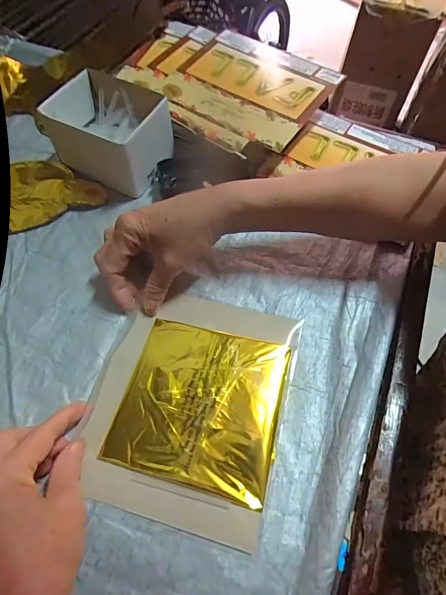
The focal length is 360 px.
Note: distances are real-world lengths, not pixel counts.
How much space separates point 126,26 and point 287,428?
1.164 metres

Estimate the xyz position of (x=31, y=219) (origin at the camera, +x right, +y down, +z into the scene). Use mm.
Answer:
(-223, -91, 416)

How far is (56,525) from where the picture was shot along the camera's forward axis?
21.5 centimetres

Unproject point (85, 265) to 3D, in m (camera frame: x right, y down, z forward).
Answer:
(-0.150, -0.035, 0.388)

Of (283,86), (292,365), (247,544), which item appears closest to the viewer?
(247,544)

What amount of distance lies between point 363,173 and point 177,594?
0.356 metres

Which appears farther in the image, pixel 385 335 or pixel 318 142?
pixel 318 142

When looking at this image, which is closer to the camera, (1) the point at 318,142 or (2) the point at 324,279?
(2) the point at 324,279

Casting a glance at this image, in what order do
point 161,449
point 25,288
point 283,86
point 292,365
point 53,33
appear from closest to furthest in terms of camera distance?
point 161,449
point 292,365
point 25,288
point 283,86
point 53,33

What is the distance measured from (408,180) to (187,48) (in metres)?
0.365

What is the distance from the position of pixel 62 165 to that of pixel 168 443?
1.182 ft

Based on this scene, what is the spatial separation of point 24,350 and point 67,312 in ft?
0.172

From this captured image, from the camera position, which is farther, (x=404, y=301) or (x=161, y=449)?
(x=404, y=301)

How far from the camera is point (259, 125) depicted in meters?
0.428

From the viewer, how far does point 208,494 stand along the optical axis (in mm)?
279

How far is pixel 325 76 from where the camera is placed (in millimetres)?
456

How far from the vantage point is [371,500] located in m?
0.269

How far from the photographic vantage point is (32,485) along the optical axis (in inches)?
9.06

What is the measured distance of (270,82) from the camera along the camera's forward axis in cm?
46.0

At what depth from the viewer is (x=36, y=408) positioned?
31.7cm

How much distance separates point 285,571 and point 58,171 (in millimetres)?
472

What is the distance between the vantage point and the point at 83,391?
0.321 metres

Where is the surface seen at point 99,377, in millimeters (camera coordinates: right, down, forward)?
(-114, 74, 331)
